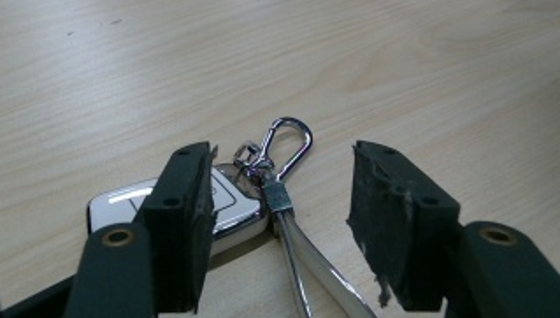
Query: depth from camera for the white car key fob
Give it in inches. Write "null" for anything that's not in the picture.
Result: Approximately 5.8 in.
